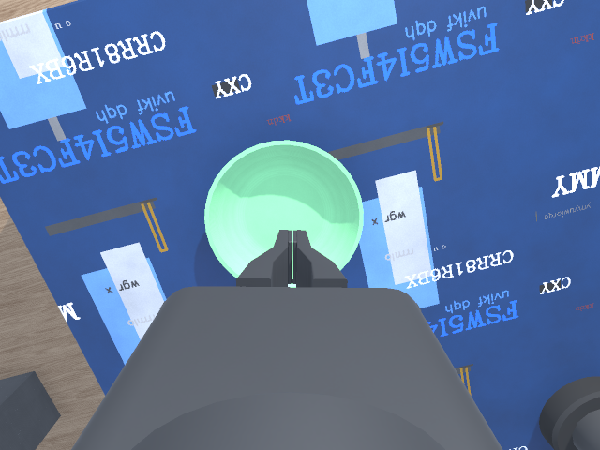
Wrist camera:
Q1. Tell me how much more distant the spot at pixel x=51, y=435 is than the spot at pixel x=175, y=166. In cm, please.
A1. 110.5 centimeters.

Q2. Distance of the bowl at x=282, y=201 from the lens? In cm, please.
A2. 26.1 centimeters.

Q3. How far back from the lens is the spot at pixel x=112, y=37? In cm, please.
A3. 22.7 centimeters.

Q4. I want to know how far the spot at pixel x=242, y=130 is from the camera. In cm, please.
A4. 24.8 centimeters.

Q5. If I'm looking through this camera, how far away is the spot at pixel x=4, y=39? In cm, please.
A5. 22.4 centimeters.

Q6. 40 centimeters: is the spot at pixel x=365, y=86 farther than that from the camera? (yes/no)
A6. No.

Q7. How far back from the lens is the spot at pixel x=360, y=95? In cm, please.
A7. 24.5 centimeters.

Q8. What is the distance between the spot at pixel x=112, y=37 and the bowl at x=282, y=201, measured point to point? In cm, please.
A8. 15.7 centimeters.

